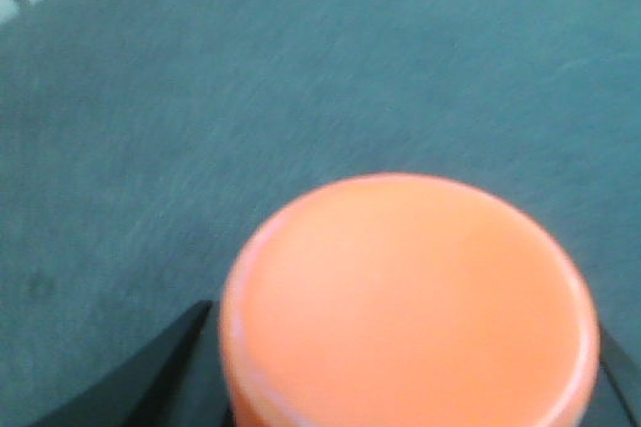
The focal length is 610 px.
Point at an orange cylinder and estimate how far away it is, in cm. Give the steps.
Position in the image: (409, 332)
Edge pixels: (220, 330), (597, 330)
Size in pixels = 597 - 220 = 377 px
Actual size: about 4.5 cm
Depth = focal length * actual size / size in pixels = 610 * 4.5 / 377 = 7.3 cm
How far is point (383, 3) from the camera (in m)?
0.311
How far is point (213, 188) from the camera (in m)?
0.206
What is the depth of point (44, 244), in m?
0.183
